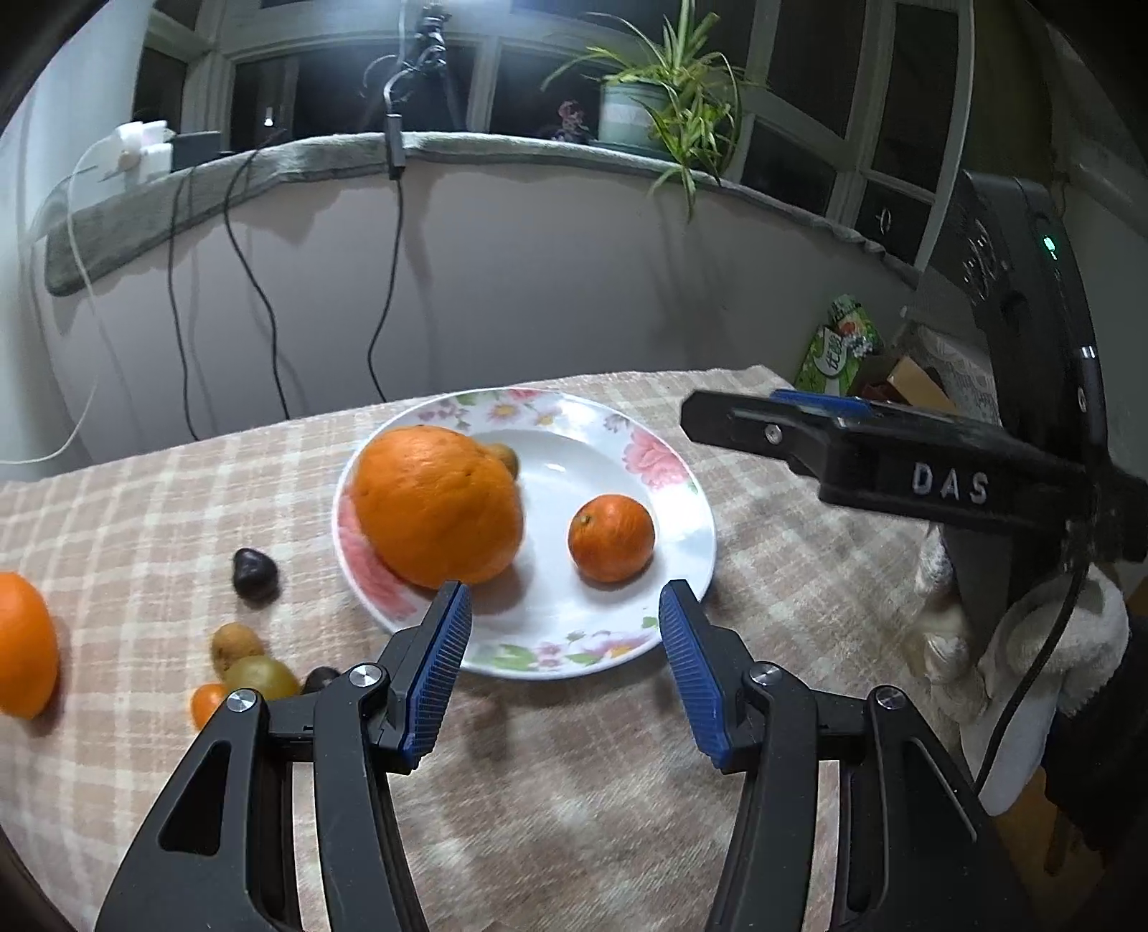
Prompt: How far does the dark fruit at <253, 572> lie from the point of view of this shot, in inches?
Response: about 6.3 inches

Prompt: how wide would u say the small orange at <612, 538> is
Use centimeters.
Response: about 4.0 centimeters

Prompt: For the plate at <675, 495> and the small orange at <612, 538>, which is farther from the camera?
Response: the plate

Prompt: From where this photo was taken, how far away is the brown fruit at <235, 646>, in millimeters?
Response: about 129 millimeters

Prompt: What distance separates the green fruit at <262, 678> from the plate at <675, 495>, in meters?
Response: about 0.206 meters

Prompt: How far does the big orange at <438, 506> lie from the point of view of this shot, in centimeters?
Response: about 14.4 centimeters

